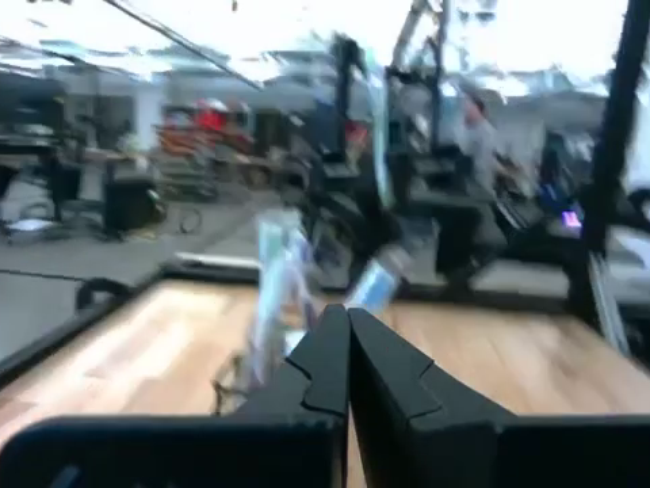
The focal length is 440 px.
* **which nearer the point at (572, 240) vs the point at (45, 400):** The point at (45, 400).
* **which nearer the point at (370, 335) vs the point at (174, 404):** The point at (370, 335).
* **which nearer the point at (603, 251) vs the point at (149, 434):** The point at (149, 434).
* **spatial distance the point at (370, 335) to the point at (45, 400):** 46 centimeters.
